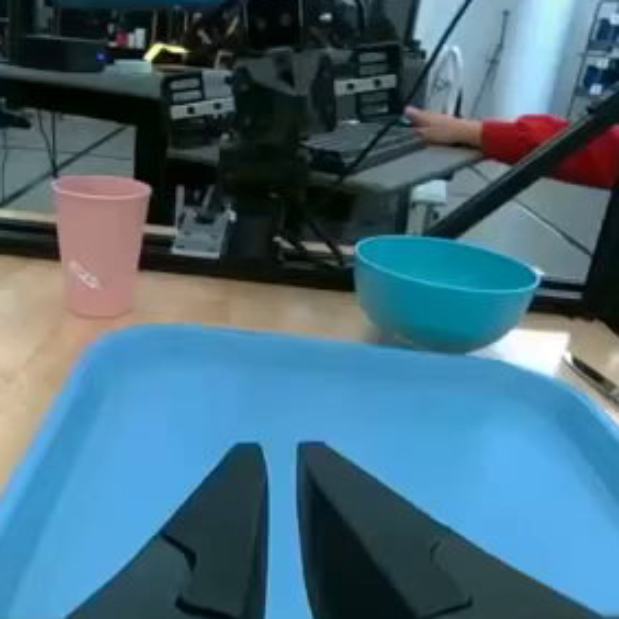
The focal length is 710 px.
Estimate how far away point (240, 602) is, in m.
0.062
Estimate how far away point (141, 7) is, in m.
1.252
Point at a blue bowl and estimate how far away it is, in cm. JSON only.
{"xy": [444, 288], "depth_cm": 53.1}
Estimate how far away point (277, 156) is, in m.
0.688
